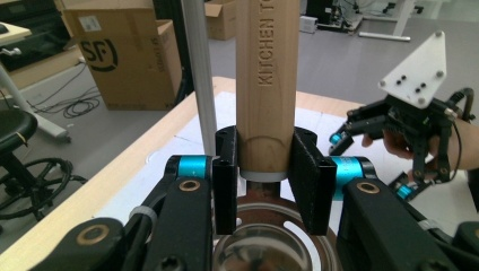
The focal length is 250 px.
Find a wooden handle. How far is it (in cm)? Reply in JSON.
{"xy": [267, 17], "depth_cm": 8.6}
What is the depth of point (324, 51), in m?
2.43
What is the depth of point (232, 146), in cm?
8.8
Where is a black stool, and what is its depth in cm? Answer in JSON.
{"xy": [25, 185], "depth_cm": 101.6}
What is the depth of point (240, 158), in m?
0.11
